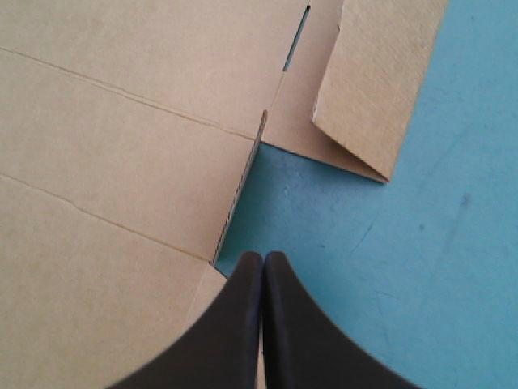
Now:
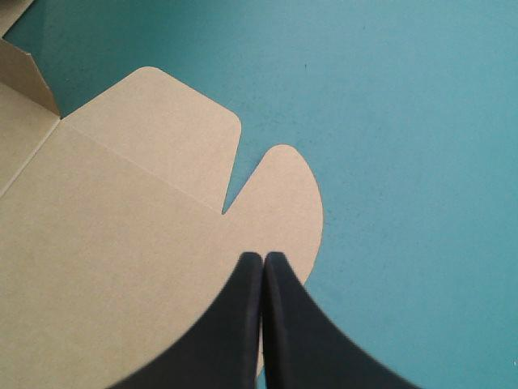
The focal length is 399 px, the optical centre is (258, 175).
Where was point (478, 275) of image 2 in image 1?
out of view
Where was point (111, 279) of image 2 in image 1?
hidden
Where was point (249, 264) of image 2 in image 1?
on the gripper
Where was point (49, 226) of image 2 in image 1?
[159, 241]
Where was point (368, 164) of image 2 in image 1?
out of view
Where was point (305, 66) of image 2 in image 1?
[473, 22]
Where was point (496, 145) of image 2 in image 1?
out of view
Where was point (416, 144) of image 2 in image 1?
out of view
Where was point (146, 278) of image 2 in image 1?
hidden
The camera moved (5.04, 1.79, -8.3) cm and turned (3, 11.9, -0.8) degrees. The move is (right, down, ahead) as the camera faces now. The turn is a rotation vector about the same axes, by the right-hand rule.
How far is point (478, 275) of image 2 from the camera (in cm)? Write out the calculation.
Same point in image 1: out of view, so can't triangulate
Depth ~ 40.2 cm
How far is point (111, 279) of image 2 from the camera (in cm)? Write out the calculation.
Same point in image 1: hidden, so can't triangulate
Depth ~ 35.7 cm
